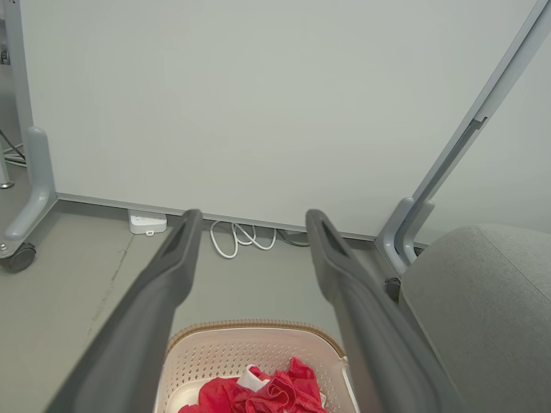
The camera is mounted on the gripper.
### How far away from the viewer does point x=499, y=293 sit? Tell me briefly.
Roughly 0.469 m.

### Point x=216, y=350 — depth? Tell me briefly.
Around 0.455 m.

### Give me the range from the camera to point x=235, y=202. Tell me briefly.
About 0.744 m.

### depth of point x=311, y=337
Answer in a sentence.
I'd say 0.478 m.

### I want to know how far point x=82, y=280 is from the camera. Tell me briefly.
Close to 0.578 m.

### Checking: how far is point x=364, y=106 from my camera right now? Answer in a sentence.
Its depth is about 0.633 m.

### How far apart, point to point, are point x=364, y=106 and point x=311, y=337? Tell me briefly.
Around 0.493 m.

### Estimate the distance from the camera to point x=63, y=102. Tell me briefly.
Somewhere near 0.533 m.

